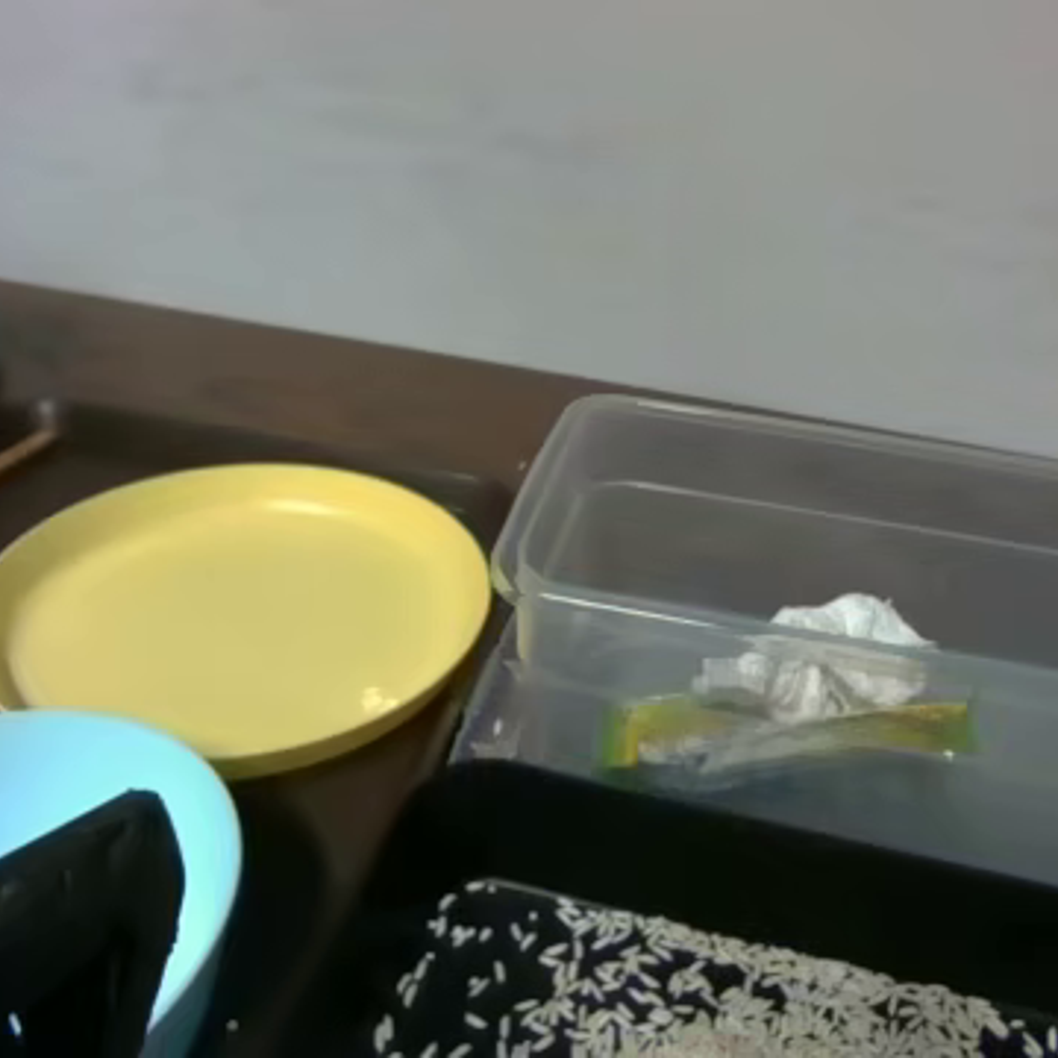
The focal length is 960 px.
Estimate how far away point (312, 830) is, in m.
0.292
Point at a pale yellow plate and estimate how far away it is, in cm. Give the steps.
Position in the image: (242, 603)
Endpoints: (14, 542), (451, 671)
Size in pixels = sqrt((451 - 14)**2 + (671 - 542)**2) = 456 px
Physical size ~ 18.0 cm
Distance from the camera = focal length * physical size / size in pixels = 960 * 18.0 / 456 = 37.9 cm
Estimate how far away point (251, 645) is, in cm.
35.7
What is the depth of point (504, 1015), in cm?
24.6
